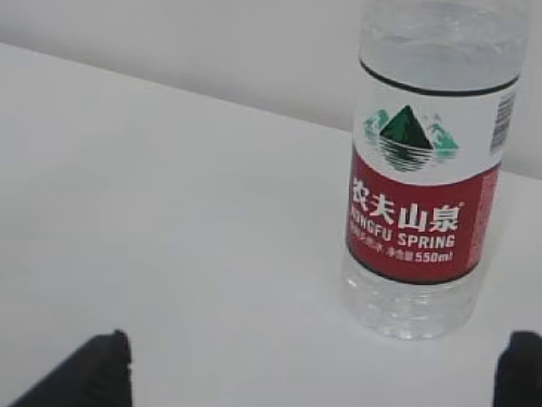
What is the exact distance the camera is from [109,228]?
40.8cm

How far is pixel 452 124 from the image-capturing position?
0.875ft

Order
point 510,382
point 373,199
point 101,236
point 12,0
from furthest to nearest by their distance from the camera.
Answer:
point 12,0, point 101,236, point 373,199, point 510,382

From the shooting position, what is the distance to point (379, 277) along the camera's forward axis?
12.41 inches

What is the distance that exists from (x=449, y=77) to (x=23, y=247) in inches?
9.68

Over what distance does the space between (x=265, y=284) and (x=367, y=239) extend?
0.250ft

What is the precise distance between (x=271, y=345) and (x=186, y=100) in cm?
26.6

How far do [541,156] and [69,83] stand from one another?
1.146ft

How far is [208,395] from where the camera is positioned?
0.306 metres

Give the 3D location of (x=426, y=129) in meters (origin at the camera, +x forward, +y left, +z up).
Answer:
(0.269, -0.058, 0.028)

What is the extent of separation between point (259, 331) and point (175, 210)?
4.47 inches

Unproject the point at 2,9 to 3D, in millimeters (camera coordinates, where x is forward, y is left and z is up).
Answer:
(625, 222, 161)

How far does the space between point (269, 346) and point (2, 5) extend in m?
0.433

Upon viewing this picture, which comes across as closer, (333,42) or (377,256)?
(377,256)

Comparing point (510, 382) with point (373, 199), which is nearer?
point (510, 382)

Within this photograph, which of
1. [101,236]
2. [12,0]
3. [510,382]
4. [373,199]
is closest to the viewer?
[510,382]

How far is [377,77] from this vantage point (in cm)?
27.2

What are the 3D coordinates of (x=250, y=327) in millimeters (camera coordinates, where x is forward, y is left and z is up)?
(340, 10, -58)

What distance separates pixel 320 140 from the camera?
19.48 inches

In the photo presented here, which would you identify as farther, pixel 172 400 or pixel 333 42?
pixel 333 42

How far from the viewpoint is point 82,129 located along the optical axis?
505 millimetres

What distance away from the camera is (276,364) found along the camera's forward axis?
1.052 ft

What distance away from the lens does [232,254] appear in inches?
15.30
